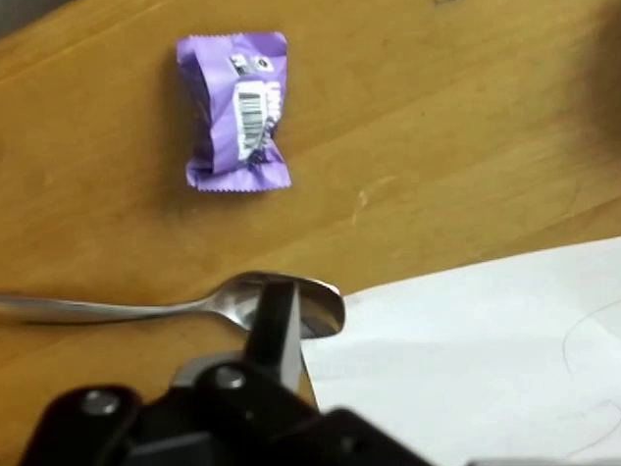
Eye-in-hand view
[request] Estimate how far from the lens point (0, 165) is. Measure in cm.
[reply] 33.6 cm
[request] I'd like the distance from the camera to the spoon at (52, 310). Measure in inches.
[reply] 14.3 in
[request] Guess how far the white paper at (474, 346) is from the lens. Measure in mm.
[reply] 395 mm
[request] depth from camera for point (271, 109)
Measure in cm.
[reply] 30.8 cm
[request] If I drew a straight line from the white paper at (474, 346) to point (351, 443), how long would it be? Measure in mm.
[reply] 317 mm
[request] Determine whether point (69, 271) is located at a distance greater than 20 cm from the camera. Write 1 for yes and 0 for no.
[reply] 1
